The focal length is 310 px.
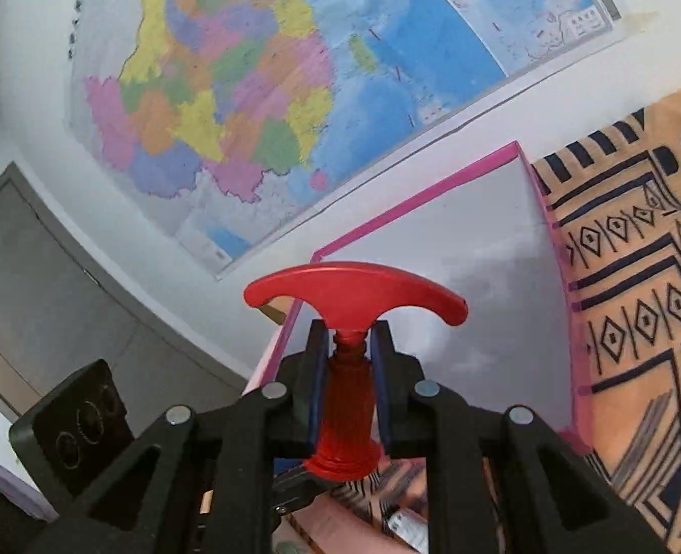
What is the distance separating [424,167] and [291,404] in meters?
0.325

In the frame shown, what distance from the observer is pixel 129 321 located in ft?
3.917

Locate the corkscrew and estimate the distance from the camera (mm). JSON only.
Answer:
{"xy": [349, 389], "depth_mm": 112}

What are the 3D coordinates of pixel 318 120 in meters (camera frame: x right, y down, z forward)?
(-0.027, -0.184, 0.337)

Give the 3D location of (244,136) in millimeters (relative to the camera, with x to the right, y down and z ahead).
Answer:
(-137, -195, 394)

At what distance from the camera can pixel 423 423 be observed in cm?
7.3

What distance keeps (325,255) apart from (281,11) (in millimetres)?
309

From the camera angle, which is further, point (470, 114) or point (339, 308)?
point (470, 114)

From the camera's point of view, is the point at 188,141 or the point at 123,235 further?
the point at 123,235

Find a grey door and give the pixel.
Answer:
(29,288)

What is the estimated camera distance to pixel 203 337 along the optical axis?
1.393 metres

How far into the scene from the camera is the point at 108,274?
1167mm

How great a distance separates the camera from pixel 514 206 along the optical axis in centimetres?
27.4

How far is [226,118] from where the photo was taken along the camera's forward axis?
377 millimetres

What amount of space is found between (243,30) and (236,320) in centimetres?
88.1

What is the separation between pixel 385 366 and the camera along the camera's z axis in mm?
92

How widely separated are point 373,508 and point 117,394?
0.765 feet

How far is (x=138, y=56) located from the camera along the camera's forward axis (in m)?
0.320

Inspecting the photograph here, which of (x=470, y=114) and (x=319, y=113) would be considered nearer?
(x=470, y=114)
